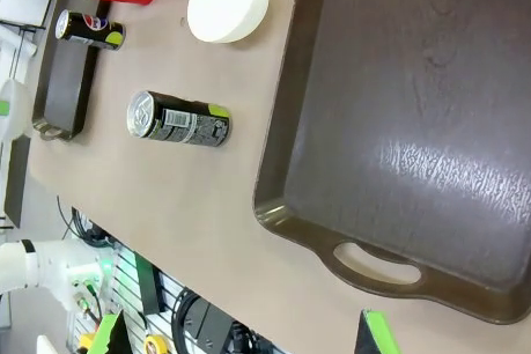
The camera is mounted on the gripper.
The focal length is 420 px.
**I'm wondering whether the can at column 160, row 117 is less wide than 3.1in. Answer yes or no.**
Yes.

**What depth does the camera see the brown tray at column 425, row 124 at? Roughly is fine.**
13in, roughly.

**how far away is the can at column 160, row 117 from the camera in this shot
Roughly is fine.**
Its depth is about 17in.

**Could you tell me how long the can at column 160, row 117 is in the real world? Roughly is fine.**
Best guess, 5in.

